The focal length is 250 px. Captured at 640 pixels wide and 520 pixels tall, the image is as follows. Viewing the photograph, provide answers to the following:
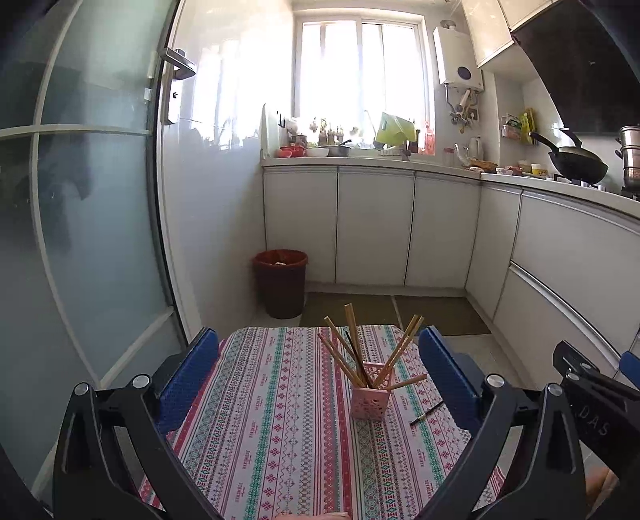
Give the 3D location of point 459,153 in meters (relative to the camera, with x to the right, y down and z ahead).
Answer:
(0.928, -0.724, 1.347)

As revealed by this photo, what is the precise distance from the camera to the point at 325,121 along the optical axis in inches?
64.24

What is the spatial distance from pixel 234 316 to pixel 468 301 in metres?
1.323

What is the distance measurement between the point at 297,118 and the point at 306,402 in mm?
1796

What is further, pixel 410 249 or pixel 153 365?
pixel 410 249

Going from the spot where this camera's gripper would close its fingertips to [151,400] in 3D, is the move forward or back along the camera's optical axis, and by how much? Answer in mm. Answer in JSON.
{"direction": "back", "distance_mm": 70}

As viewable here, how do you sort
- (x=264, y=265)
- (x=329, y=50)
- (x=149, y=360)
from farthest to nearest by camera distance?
(x=329, y=50), (x=264, y=265), (x=149, y=360)

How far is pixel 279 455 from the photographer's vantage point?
336mm

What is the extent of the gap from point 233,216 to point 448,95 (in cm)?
171.5

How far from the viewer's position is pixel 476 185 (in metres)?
1.114

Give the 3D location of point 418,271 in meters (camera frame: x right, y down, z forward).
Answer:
(0.563, 0.057, 1.340)

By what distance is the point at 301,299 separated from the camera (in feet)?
4.100

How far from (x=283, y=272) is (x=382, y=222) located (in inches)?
22.69

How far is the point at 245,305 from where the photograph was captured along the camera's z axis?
1.118 metres

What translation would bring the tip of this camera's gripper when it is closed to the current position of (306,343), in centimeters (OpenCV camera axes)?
(-3.7, 18.8, 51.7)

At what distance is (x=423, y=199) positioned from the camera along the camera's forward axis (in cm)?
119.1

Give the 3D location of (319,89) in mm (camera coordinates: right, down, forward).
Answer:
(-11, -1357, 1605)

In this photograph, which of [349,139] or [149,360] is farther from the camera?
[349,139]

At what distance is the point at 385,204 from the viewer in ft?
4.032

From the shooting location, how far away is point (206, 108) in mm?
628

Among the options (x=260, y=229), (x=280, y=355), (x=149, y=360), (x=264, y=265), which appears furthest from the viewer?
(x=260, y=229)

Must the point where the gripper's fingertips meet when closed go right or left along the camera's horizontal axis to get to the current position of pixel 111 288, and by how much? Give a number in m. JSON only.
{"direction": "left", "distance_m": 0.334}

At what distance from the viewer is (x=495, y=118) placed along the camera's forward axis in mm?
1151

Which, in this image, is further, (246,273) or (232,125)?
(246,273)

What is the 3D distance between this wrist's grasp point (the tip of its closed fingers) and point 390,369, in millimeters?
368

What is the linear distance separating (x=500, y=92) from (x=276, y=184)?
65.69 inches

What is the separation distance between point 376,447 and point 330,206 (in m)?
1.113
